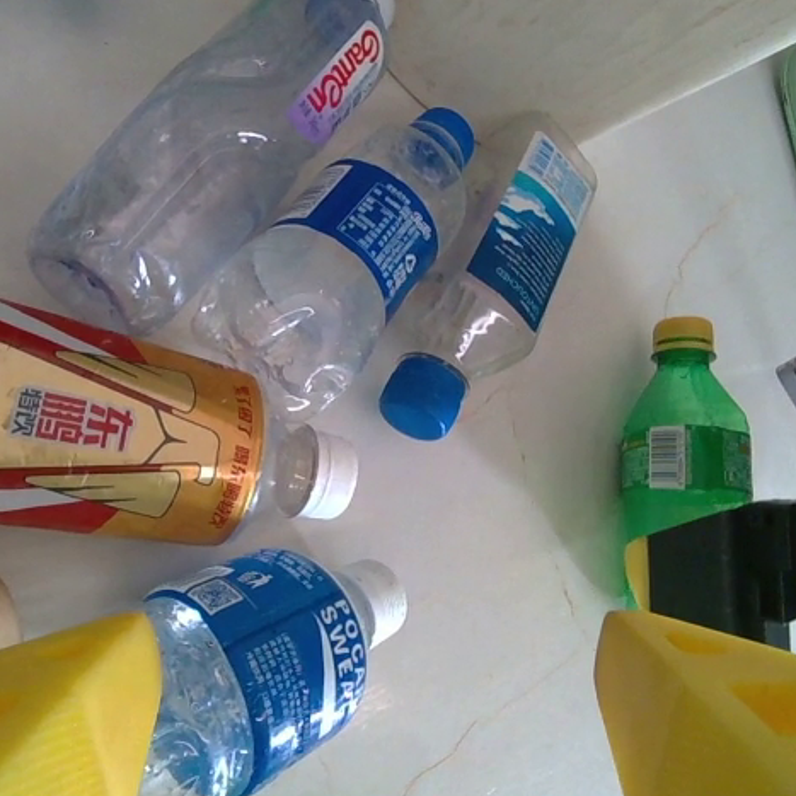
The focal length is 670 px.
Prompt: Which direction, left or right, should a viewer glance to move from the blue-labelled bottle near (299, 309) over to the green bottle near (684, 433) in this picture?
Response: right

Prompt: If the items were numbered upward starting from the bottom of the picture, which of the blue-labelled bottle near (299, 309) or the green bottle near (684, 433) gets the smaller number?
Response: the green bottle

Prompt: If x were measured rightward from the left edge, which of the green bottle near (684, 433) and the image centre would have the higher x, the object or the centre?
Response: the object

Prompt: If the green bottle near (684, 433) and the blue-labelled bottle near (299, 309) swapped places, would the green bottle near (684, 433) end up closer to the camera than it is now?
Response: yes

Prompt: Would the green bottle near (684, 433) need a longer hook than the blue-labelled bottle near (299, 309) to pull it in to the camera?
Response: yes

